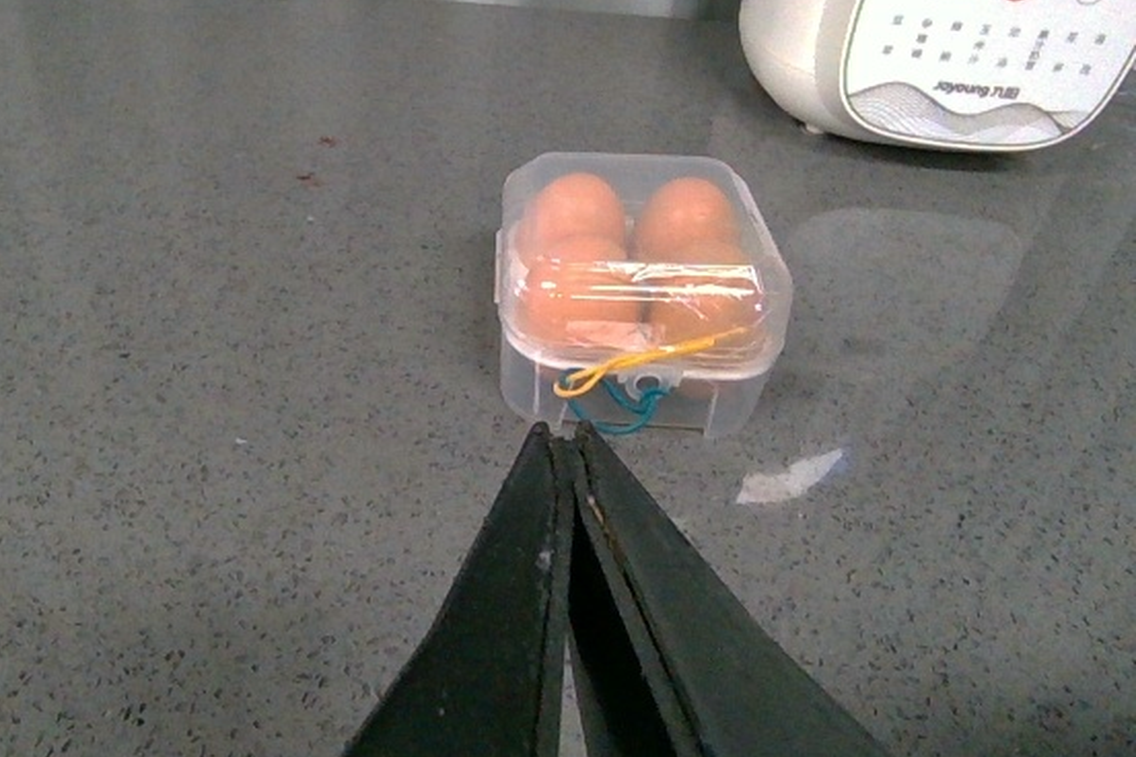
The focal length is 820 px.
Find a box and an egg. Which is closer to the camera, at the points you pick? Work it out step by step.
Box: at (639, 266), depth ≈ 28.5 cm
Egg: at (686, 210), depth ≈ 31.5 cm
Depths: 28.5 < 31.5
Closer: box
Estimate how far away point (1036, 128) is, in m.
0.461
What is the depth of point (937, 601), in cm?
24.7
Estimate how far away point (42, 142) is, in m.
0.462
